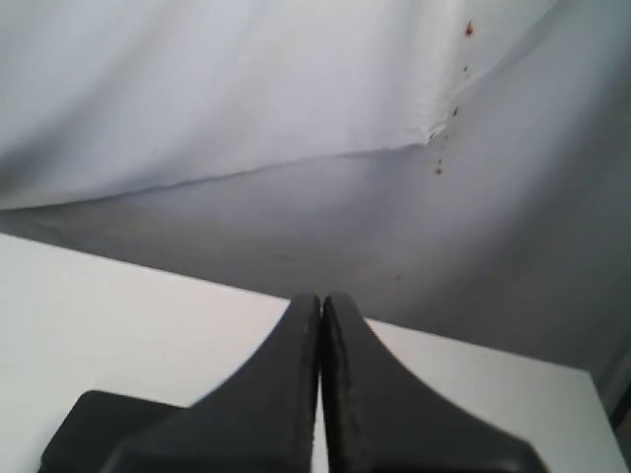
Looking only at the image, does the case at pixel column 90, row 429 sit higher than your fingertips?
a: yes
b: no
b

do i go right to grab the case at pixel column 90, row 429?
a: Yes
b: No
b

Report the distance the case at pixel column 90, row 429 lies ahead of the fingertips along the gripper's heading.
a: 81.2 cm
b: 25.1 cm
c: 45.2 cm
b

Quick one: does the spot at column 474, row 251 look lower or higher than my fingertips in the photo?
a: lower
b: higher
b

